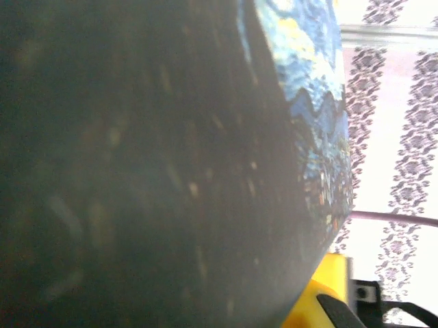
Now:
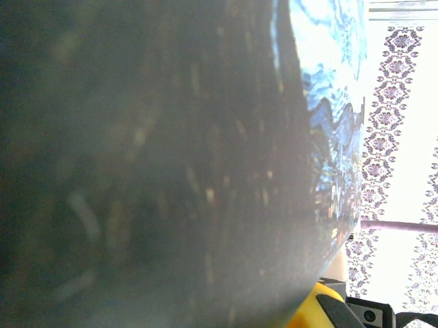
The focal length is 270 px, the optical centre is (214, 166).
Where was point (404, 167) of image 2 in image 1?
[375, 154]
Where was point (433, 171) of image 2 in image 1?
[400, 157]
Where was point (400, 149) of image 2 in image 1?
[371, 137]
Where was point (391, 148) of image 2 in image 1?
[363, 136]
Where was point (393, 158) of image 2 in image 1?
[366, 146]
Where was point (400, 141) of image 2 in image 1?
[372, 129]
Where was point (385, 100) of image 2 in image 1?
[357, 91]
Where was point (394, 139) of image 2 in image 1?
[366, 128]
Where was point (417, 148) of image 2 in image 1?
[386, 136]
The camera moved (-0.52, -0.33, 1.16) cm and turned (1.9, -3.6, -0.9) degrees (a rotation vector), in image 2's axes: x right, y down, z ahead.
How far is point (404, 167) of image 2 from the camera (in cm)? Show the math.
In image 1: (375, 154)
Lens distortion: small
Corrected for the turn = (375, 154) rotated by (-1.9, 3.6, 0.9) degrees = (399, 165)
Disparity in x = 399 − 404 = -5 px, too small to triangulate
Depth ≈ 58.0 cm
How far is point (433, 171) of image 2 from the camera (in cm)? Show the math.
In image 1: (400, 157)
Lens distortion: small
Corrected for the turn = (400, 157) rotated by (-1.9, 3.6, 0.9) degrees = (426, 169)
Disparity in x = 426 − 433 = -7 px, too small to triangulate
Depth ≈ 56.1 cm
